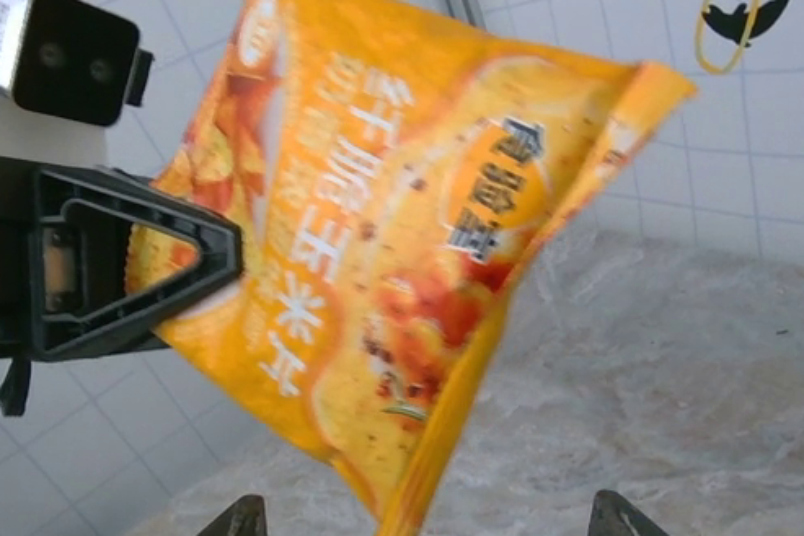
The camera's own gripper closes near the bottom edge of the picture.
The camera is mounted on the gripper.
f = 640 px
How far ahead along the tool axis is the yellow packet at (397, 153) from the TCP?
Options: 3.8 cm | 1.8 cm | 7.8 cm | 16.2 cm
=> 7.8 cm
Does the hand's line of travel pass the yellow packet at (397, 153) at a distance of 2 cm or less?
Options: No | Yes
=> No
